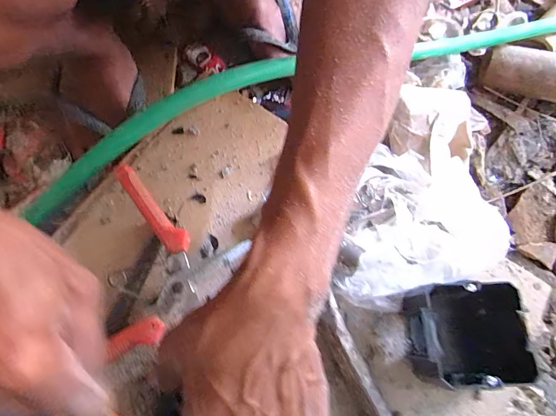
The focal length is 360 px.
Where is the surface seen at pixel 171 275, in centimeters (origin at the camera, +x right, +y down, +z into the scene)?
(-7.7, 4.9, 26.2)

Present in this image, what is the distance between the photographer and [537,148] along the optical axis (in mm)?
488

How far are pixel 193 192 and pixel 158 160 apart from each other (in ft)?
0.144

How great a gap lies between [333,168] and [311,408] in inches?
5.22

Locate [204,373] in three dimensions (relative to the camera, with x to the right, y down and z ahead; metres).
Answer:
(-0.036, 0.081, 0.176)

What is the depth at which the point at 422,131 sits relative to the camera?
34.0cm

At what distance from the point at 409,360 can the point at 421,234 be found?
9.8 centimetres

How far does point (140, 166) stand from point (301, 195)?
7.59 inches

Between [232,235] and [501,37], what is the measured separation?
0.501 metres

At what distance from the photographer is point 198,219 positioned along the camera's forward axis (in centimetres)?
30.2

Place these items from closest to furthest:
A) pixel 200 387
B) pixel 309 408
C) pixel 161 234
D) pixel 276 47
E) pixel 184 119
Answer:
pixel 200 387, pixel 309 408, pixel 161 234, pixel 184 119, pixel 276 47

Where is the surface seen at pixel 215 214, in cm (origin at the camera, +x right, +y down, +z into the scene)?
(-5.3, 0.5, 30.4)

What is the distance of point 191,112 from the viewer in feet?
1.111

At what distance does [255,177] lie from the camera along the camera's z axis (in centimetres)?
31.7

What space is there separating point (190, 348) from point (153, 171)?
0.588 feet

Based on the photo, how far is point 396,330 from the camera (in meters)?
0.276

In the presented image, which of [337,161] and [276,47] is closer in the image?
[337,161]

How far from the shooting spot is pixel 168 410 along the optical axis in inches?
9.78

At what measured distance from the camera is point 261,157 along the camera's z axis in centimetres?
32.5

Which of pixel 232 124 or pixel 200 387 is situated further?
pixel 232 124

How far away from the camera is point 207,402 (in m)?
0.175

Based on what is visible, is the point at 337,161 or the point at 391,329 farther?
the point at 391,329

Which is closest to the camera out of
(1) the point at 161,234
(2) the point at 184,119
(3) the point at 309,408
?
(3) the point at 309,408
